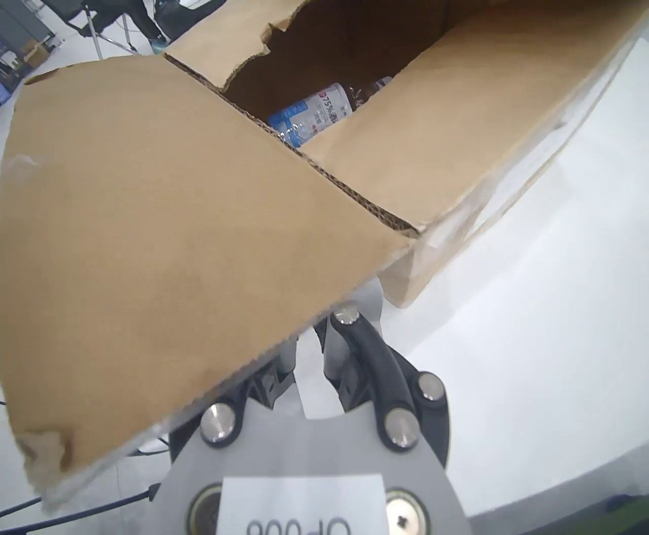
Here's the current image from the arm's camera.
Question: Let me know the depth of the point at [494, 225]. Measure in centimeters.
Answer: about 23.7 centimeters

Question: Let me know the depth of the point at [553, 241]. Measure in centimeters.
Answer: about 21.2 centimeters

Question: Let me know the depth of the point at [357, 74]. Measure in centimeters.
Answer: about 34.1 centimeters

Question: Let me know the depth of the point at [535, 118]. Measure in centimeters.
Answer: about 9.6 centimeters

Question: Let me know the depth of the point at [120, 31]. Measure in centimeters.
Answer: about 233.2 centimeters

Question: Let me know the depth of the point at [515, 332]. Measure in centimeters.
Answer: about 19.7 centimeters

